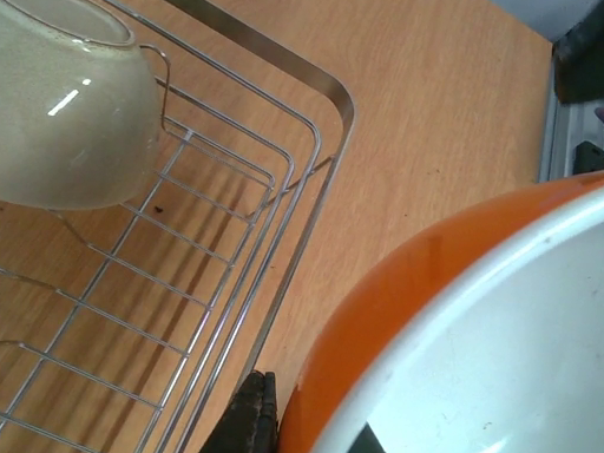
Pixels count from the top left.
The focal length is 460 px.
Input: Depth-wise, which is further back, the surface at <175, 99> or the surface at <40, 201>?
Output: the surface at <175, 99>
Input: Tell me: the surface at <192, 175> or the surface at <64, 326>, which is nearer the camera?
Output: the surface at <64, 326>
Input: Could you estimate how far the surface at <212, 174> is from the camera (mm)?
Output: approximately 326 millimeters
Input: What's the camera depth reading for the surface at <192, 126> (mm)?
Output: approximately 335 millimeters
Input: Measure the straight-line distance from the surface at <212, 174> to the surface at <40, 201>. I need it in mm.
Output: approximately 152 millimeters
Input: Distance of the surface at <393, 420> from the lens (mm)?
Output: approximately 103 millimeters
